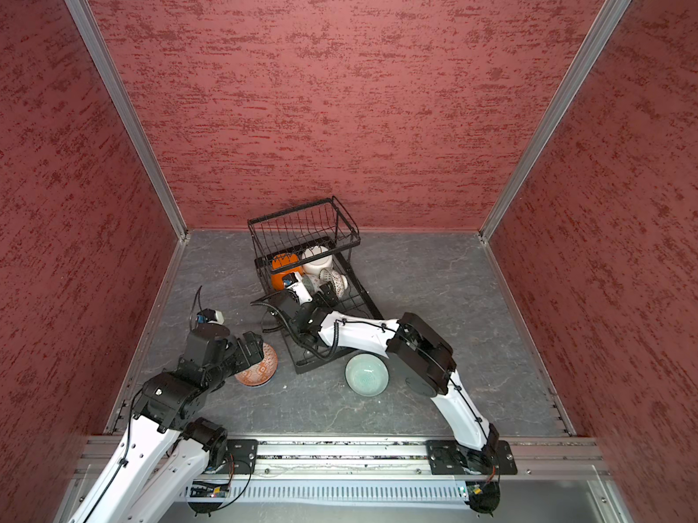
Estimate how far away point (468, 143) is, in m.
0.993
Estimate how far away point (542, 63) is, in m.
0.820
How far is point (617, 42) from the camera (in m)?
0.735
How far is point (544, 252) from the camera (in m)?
0.960
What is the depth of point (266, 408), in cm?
82.5
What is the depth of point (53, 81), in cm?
67.0
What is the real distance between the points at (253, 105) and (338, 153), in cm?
28.3
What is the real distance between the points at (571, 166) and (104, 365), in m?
1.354
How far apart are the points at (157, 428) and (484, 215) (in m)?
1.220
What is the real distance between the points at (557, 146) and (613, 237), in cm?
32.9
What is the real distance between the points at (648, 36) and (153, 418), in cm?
117.8
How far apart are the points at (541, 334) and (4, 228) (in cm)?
133.0
